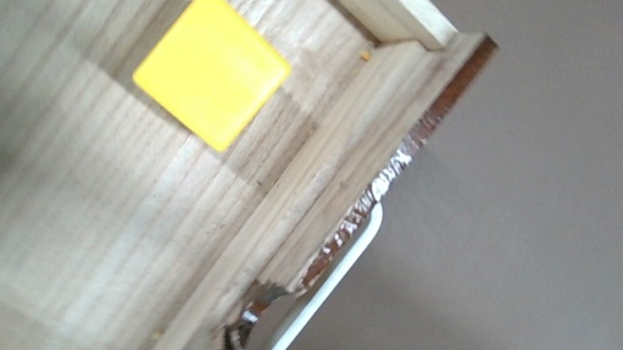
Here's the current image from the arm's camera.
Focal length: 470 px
Query: Quick check: width of the yellow block at pixel (212, 71)?
Result: 0.055 metres
